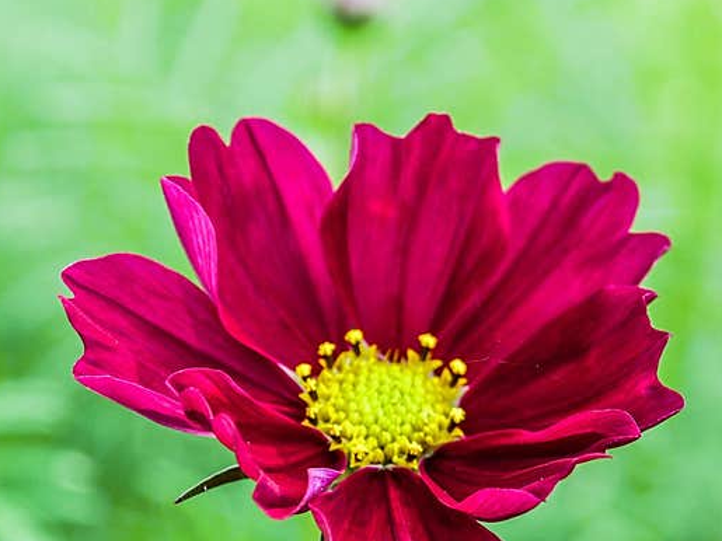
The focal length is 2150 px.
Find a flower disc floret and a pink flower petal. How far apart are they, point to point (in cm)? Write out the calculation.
Flower disc floret: at (383, 400), depth ≈ 23.3 cm
Pink flower petal: at (260, 236), depth ≈ 23.3 cm
Offset across the image ≈ 2.2 cm
Depth offset = 23.3 - 23.3 = 0.0 cm
Distance = √(offset across the image² + depth offset²) = √(2.2² + 0.0²) = 2.2 cm
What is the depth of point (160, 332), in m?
0.22
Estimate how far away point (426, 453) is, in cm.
23.2
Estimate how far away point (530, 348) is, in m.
0.23
